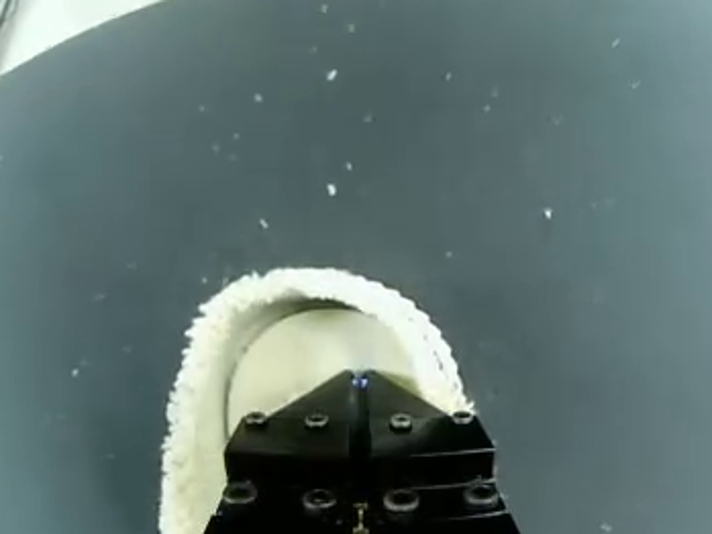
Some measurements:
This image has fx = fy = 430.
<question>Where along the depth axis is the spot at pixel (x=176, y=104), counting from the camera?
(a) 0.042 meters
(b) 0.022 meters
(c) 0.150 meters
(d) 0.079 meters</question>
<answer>(c) 0.150 meters</answer>
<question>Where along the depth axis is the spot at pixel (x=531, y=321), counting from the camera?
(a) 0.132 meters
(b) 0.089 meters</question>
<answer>(a) 0.132 meters</answer>
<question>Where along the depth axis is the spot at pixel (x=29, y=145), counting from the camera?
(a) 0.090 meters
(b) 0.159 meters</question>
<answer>(b) 0.159 meters</answer>
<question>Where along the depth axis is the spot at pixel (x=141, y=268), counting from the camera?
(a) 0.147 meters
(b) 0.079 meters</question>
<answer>(a) 0.147 meters</answer>
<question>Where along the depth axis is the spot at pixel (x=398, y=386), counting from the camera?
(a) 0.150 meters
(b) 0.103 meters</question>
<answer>(b) 0.103 meters</answer>
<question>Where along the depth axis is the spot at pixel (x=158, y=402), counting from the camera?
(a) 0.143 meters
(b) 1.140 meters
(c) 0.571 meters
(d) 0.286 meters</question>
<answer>(a) 0.143 meters</answer>
